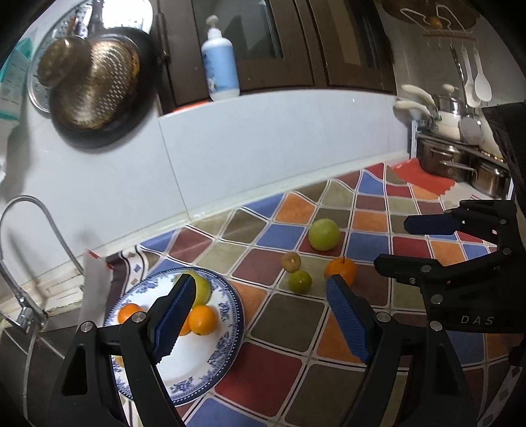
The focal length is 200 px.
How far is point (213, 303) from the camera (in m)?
0.244
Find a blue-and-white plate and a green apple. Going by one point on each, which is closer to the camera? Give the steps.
Blue-and-white plate: at (230, 325), depth ≈ 20.7 cm
Green apple: at (324, 235), depth ≈ 28.7 cm
Compare the depths: 20.7 < 28.7
Closer to the camera: blue-and-white plate
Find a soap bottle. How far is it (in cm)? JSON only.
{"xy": [219, 62], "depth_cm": 27.7}
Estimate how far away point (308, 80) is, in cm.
40.4
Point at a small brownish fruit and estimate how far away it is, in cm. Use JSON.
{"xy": [291, 261], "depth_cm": 26.8}
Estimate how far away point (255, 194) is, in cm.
41.1
